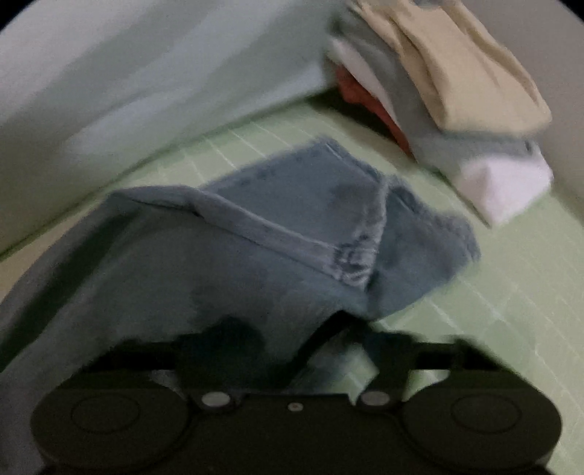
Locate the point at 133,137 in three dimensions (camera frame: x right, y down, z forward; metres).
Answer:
(-0.194, -0.136, 0.257)

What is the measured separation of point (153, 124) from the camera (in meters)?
0.263

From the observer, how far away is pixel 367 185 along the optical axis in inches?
8.95

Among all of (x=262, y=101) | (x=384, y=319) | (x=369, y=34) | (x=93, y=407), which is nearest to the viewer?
(x=93, y=407)

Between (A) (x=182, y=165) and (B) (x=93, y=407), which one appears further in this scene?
(A) (x=182, y=165)

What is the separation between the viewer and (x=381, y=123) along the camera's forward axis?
358 millimetres

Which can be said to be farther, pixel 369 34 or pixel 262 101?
pixel 262 101

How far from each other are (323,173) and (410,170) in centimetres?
10.9

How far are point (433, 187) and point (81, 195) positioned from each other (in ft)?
1.361

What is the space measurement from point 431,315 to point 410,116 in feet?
0.698

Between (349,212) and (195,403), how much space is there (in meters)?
0.184

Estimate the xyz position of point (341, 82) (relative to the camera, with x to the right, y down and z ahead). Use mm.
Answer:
(63, -249, 339)

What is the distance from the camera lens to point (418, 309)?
0.166 metres

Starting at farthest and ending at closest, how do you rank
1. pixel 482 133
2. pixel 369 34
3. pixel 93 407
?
pixel 369 34
pixel 482 133
pixel 93 407

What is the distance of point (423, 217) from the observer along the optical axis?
0.197 m

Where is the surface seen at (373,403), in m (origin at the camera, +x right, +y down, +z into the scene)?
(0.017, 0.034, 0.053)

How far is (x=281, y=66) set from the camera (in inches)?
12.39

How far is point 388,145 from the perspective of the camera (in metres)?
0.316

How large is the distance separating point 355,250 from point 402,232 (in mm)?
42

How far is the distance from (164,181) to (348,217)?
22.0 centimetres

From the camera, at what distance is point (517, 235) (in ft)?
0.683

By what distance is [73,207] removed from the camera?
0.260 m

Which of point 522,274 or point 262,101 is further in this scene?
point 262,101
